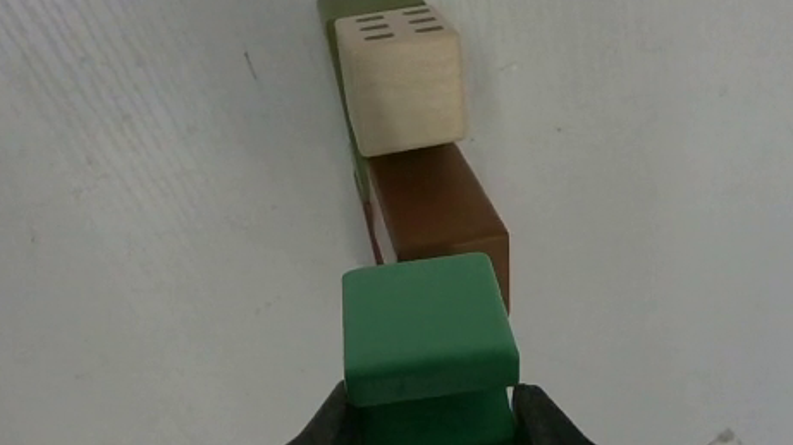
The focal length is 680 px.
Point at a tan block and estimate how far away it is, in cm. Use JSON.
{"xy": [396, 81], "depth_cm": 16.6}
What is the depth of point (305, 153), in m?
0.232
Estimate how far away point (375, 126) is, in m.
0.173
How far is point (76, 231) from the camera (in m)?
0.229
